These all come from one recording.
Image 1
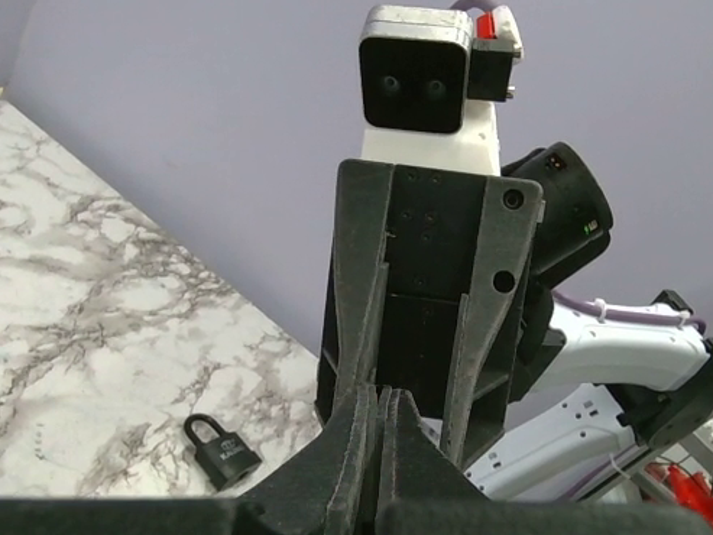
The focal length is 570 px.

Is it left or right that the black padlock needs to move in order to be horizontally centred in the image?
Right
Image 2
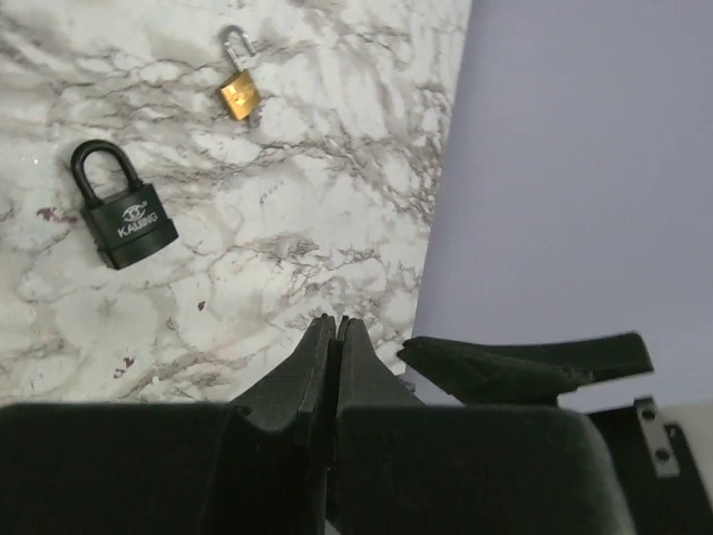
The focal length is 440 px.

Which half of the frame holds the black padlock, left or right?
Left
